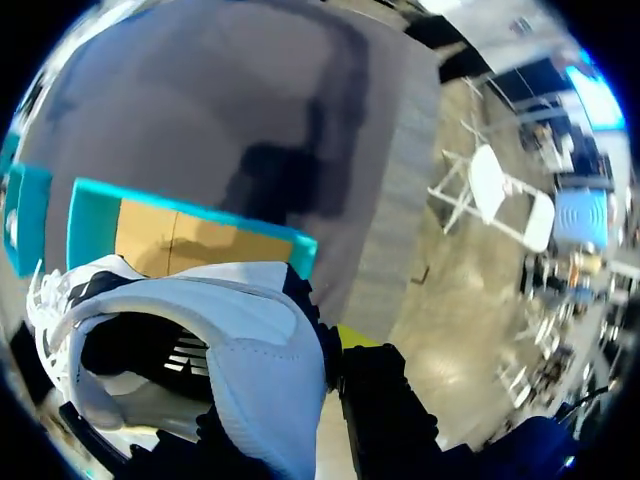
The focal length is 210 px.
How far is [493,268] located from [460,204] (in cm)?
117.0

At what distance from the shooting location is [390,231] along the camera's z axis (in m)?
0.385

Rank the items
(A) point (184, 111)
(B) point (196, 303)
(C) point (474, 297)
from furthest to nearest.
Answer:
1. (C) point (474, 297)
2. (A) point (184, 111)
3. (B) point (196, 303)

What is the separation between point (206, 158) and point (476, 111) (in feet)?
7.364

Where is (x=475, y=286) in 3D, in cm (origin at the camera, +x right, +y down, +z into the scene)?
(140.8, 37.1, 148.5)

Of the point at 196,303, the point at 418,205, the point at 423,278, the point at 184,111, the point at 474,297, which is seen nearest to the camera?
the point at 196,303

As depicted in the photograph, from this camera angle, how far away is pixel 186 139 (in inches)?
11.29

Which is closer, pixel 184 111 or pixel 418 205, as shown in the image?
pixel 184 111

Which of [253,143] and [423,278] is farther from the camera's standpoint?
[423,278]

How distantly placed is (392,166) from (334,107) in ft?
0.518

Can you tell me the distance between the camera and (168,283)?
0.230ft

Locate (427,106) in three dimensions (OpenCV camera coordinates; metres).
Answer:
(0.259, -0.328, 0.372)

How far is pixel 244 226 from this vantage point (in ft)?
0.651

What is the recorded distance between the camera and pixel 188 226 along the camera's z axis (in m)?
0.305

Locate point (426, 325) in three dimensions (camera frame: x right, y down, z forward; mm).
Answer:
(839, 623, 1402)

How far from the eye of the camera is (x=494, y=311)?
5.386 feet

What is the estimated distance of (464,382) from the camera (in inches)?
68.10

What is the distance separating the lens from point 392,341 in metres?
1.348

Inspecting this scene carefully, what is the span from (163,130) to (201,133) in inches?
3.50

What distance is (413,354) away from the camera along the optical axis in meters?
1.421

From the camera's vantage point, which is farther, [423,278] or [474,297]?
[474,297]

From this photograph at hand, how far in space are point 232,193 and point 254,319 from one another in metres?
0.298

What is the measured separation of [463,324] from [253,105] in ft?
7.015
